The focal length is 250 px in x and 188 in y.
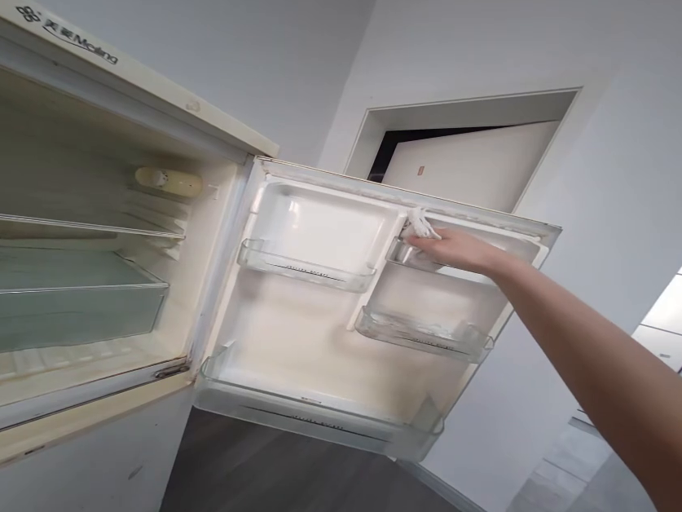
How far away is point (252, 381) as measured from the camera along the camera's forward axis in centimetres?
47.1

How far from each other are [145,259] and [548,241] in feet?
2.83

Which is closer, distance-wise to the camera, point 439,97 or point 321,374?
point 321,374

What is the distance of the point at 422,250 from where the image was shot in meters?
0.33

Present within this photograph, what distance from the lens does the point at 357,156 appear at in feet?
4.55

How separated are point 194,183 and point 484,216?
52.6 cm

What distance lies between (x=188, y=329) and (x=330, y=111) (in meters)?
1.52

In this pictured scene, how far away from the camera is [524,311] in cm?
24.0

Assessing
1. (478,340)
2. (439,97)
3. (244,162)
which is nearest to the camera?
(478,340)

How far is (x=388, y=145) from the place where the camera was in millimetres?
1538

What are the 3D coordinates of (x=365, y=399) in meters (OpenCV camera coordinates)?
(0.045, 0.363, 0.462)

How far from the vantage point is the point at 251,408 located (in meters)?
0.39

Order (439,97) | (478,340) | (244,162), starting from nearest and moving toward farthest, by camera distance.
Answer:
1. (478,340)
2. (244,162)
3. (439,97)

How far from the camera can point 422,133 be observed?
153.2 cm

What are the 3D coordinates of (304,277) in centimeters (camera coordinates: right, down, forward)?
(-5.2, 4.0, 35.1)

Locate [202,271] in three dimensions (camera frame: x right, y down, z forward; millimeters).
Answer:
(-279, 41, 494)

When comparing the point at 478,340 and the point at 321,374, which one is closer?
the point at 478,340

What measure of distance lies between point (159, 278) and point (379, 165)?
4.690 ft

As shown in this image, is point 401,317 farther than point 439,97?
No

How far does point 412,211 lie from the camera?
0.33 meters

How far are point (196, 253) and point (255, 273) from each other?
6.31 inches

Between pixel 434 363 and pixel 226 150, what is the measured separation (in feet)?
2.03

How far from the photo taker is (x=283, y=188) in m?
0.40
